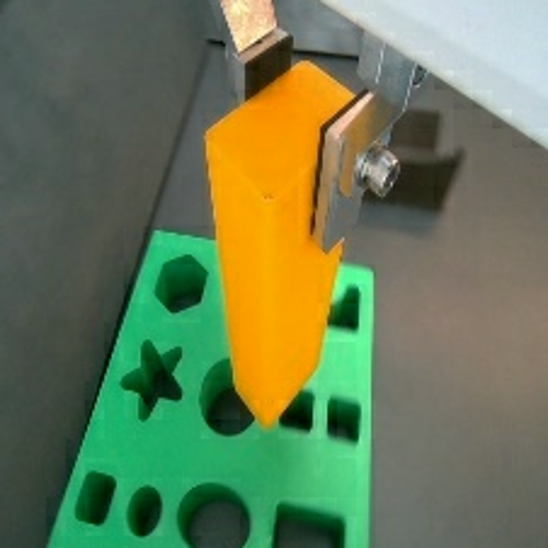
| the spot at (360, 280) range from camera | 0.375 meters. |
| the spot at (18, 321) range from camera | 0.327 meters. |
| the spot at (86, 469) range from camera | 0.296 meters. |
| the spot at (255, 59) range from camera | 0.126 meters. |
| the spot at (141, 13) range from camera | 0.529 meters. |
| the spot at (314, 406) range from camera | 0.321 meters. |
